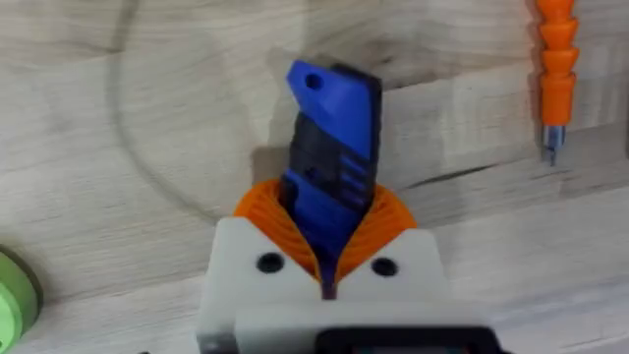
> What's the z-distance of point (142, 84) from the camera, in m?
approximately 0.181m
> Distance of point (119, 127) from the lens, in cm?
approximately 18.9cm
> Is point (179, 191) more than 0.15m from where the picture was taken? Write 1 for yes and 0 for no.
1
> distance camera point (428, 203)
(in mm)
approximately 224mm
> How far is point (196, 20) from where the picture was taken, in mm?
approximately 172mm
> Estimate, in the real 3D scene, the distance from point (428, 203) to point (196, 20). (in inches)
approximately 6.5in
